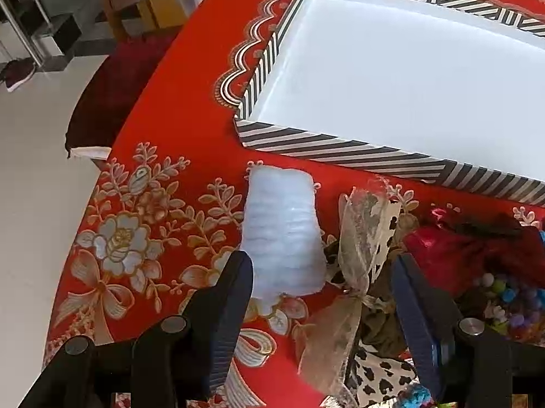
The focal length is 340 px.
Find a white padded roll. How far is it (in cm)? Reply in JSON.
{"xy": [283, 232], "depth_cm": 18.5}
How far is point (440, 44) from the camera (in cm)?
31.5
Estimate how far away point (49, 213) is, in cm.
103.5
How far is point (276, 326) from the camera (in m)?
0.196
